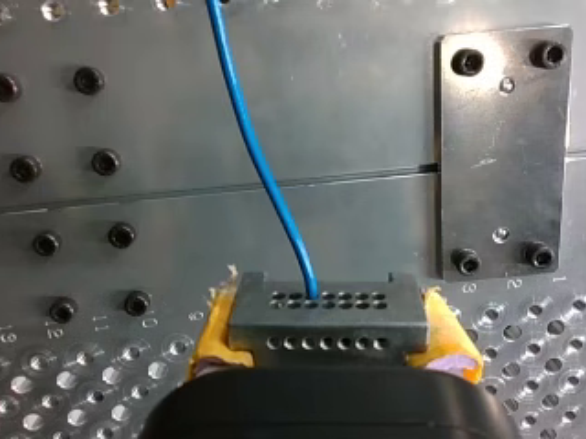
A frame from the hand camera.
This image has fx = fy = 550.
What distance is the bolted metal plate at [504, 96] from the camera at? 21.2 centimetres
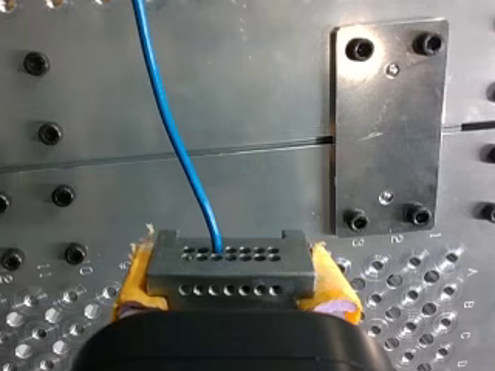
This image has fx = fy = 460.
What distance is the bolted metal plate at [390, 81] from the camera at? 21.1 centimetres
